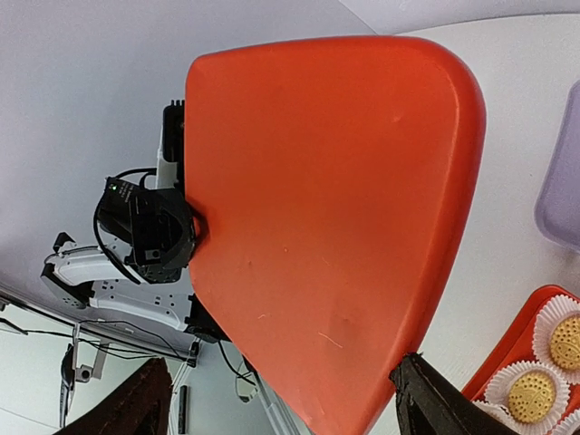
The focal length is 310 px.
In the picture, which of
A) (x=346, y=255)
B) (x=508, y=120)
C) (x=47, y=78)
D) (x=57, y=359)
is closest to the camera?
(x=346, y=255)

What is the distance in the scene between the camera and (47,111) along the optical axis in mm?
514

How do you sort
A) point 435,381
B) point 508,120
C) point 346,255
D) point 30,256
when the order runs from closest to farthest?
1. point 435,381
2. point 346,255
3. point 508,120
4. point 30,256

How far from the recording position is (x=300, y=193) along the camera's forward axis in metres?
0.122

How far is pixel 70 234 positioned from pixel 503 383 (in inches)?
32.53

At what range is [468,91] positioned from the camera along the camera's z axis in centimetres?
6.5

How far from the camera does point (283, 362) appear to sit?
15.2cm

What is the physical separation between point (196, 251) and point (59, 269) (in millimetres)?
354

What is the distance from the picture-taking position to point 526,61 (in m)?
0.319

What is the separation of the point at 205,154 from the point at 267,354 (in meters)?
0.125

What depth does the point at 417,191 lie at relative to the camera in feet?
0.265

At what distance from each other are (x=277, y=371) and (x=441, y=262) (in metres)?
0.116

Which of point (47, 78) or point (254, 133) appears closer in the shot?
point (254, 133)

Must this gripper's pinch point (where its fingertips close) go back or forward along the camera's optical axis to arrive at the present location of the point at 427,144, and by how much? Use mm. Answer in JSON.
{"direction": "back", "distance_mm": 17}

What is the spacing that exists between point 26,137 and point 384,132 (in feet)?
2.454

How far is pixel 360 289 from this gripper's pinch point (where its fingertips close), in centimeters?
4.0

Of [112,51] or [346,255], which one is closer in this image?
[346,255]

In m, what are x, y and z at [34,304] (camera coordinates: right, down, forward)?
(-0.646, 0.226, 0.610)

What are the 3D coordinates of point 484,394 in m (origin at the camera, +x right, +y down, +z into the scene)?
(0.194, 0.170, 0.223)

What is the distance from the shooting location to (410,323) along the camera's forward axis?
0.290ft

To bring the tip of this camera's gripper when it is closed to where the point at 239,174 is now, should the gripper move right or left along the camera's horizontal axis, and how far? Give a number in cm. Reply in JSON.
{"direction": "left", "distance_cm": 2.2}

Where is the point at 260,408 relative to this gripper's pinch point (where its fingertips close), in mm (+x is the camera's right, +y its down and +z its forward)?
(-42, 305, 417)

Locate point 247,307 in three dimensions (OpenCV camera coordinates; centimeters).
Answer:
(-2.0, 5.1, 17.3)

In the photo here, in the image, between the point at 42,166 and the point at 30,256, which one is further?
the point at 30,256

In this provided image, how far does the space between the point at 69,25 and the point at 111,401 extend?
741 mm

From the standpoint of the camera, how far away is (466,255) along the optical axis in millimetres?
330

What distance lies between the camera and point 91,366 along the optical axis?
723 mm
